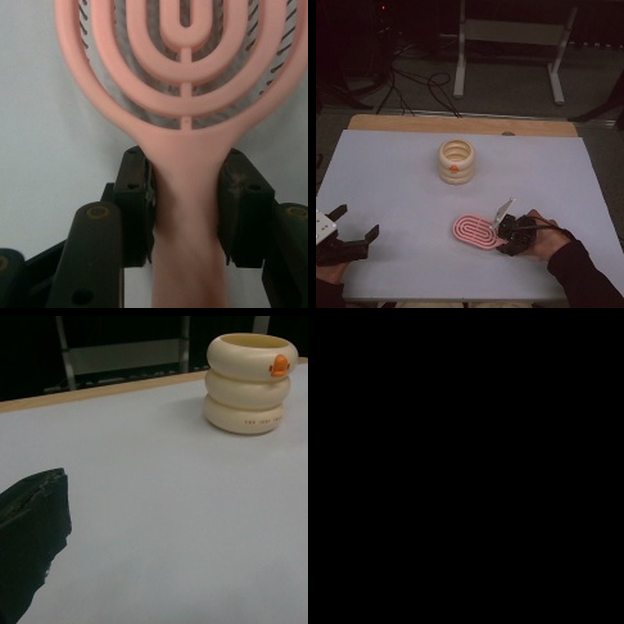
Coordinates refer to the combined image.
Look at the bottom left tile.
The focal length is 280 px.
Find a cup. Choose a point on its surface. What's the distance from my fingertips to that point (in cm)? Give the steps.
Where the fingertips would meet: pixel (203, 488), depth ≈ 11.4 cm
Cup: pixel (251, 384), depth ≈ 30.1 cm
Forward = object depth − fingertip depth = 30.1 − 11.4 = 18.7 cm
Right of the fingertips ≈ 6.9 cm
Down from the fingertips ≈ -10.0 cm
Straight-line distance = √(forward² + right² + down²) = √(18.7² + 6.9² + (-10.0)²) = 22.3 cm
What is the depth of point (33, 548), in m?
0.070
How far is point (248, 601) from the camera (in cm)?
17.2
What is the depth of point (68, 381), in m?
1.619
